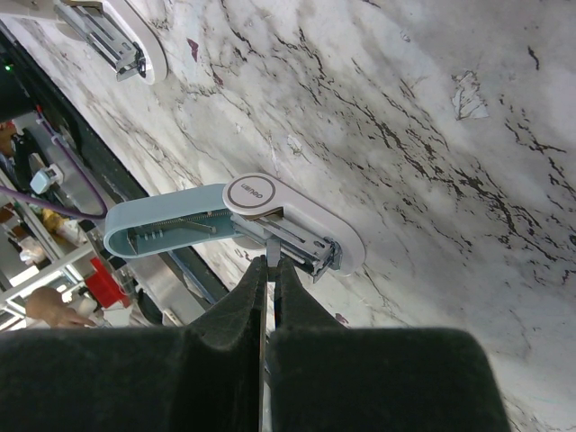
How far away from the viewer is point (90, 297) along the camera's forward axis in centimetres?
102.2

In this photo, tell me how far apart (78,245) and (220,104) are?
7.364ft

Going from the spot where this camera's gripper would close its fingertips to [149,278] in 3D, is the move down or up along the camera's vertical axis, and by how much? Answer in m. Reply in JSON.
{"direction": "down", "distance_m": 0.095}

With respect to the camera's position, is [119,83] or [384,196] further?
[119,83]

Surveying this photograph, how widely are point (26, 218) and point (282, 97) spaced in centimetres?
231.3

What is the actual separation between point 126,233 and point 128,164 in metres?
0.20

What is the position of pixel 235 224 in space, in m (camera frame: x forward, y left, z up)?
(0.168, 0.026, -0.003)

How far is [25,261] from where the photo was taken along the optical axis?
1.99 meters

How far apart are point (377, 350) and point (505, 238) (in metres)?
0.08

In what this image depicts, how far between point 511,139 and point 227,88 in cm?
11.0

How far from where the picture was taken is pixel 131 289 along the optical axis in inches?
40.18

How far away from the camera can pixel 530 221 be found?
89 mm

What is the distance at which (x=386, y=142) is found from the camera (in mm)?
107

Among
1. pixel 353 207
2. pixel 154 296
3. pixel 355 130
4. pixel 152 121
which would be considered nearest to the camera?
pixel 355 130

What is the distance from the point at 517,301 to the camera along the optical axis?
0.11 meters

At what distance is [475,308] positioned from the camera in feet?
0.39

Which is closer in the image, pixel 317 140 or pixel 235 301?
pixel 235 301

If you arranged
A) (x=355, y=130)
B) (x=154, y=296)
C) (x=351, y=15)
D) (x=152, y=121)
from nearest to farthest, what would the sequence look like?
(x=351, y=15)
(x=355, y=130)
(x=152, y=121)
(x=154, y=296)

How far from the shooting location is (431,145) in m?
0.10

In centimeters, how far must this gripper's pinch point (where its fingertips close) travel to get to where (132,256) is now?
6.5

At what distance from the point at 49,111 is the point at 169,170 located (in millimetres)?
263

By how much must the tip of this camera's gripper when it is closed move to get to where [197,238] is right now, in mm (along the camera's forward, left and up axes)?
(16, 38, 10)

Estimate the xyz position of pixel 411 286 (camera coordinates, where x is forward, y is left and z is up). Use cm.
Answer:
(13.7, -4.7, -2.6)

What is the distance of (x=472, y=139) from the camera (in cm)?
8.8

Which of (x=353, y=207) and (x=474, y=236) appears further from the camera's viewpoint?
(x=353, y=207)

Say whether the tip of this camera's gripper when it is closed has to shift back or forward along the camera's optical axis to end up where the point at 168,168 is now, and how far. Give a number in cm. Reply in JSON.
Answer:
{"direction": "forward", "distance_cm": 10.7}

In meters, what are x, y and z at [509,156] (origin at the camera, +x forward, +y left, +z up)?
(0.084, -0.052, 0.015)
